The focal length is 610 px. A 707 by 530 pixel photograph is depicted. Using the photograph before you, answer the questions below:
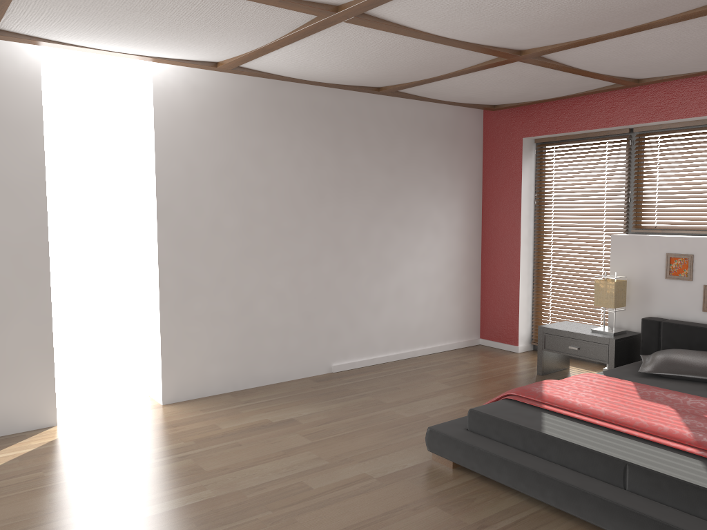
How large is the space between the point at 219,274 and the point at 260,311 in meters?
0.47

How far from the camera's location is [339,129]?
17.1 ft

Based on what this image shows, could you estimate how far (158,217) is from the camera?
4335mm

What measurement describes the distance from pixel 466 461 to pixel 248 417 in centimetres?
163

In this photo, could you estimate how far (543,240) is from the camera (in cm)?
597

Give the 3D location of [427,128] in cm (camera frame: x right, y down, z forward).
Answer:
(71, -130, 582)

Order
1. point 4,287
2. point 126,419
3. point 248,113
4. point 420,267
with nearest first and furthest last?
1. point 4,287
2. point 126,419
3. point 248,113
4. point 420,267

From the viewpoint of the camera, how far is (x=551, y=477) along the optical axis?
2798mm

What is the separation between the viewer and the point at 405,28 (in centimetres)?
325

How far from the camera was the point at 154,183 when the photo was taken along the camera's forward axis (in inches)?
170

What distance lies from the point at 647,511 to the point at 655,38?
97.9 inches

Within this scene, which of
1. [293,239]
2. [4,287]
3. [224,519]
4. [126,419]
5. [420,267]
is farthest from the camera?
[420,267]

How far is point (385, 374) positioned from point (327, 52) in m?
2.77

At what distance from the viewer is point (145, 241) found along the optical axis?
455 cm

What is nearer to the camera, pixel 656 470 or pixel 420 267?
pixel 656 470

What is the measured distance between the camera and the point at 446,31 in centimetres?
327

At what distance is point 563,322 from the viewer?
5.37 m

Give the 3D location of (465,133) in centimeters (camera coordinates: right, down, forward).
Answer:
(112, -132, 612)

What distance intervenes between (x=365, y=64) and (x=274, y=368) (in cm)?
250

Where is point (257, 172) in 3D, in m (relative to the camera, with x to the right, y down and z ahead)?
(-0.75, -0.72, 4.77)

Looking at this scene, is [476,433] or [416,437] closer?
[476,433]

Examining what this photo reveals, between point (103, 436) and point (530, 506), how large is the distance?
2577mm

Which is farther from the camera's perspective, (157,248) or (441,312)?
(441,312)
